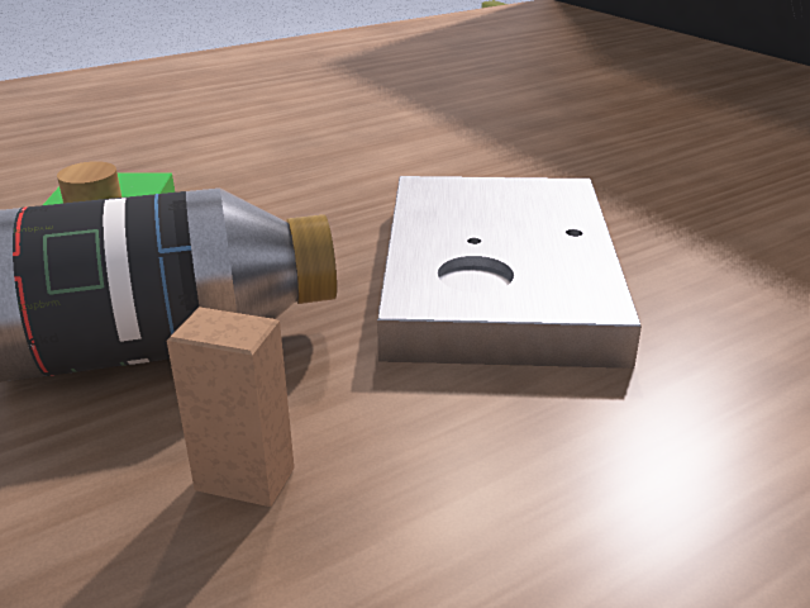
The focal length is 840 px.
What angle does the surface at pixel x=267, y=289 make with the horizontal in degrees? about 86°
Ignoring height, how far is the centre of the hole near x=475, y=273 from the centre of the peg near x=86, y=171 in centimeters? about 18 cm
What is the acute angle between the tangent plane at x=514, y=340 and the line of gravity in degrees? about 0°
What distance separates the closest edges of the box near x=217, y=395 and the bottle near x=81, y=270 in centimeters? about 4 cm
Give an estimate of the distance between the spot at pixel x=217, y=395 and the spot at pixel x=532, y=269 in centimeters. about 14 cm
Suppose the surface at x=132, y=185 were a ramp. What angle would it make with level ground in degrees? about 0°
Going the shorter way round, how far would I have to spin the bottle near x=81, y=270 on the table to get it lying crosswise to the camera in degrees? about 14°
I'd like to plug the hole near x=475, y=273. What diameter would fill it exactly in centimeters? about 3 cm
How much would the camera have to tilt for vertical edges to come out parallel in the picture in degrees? about 31°
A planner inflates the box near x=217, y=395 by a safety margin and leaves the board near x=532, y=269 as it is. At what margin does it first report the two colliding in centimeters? about 6 cm
